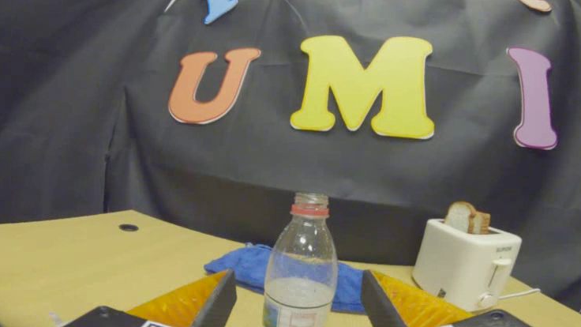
closer to camera: the surface at 395,213 or the surface at 218,295? Reply in plain English.
the surface at 218,295

closer to camera: the surface at 362,71 or the surface at 188,300? Reply in plain English.
the surface at 188,300

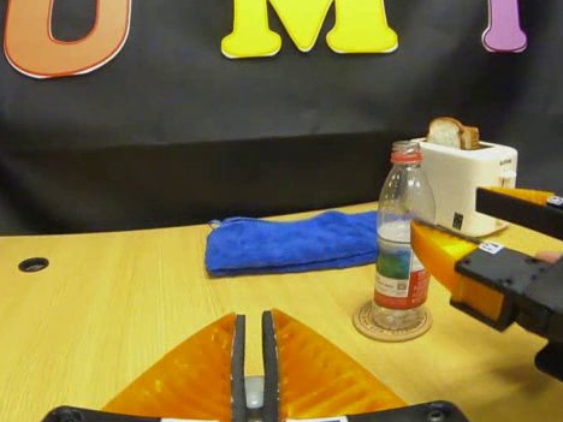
closer to camera: the wooden table at 67,344 or the white toaster at 467,182? Reply in plain English.
the wooden table

closer to camera: the bottle at 401,248 or the surface at 190,124? Reply in plain English.
the bottle at 401,248

